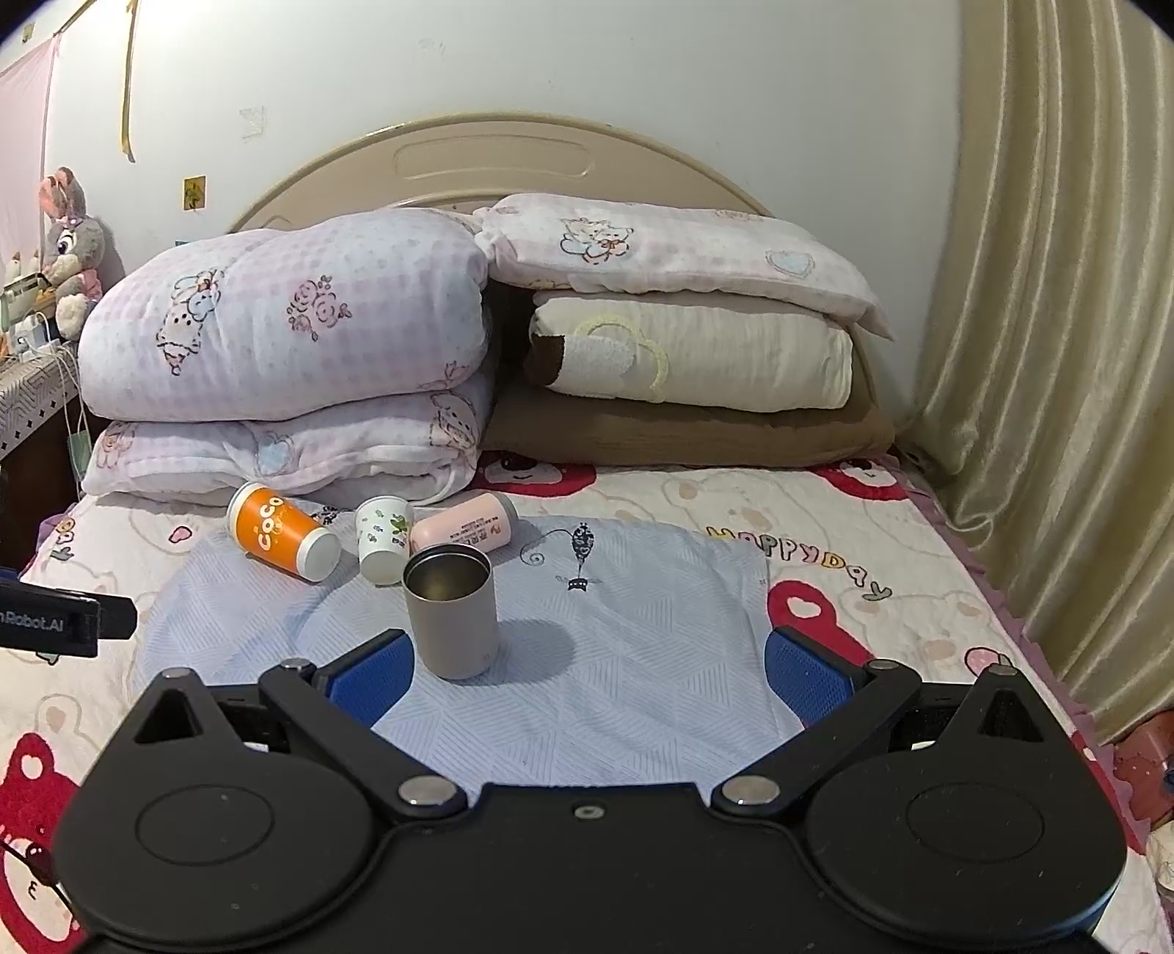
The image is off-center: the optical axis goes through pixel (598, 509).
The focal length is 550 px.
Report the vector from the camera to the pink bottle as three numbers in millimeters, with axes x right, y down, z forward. (-116, 13, 583)
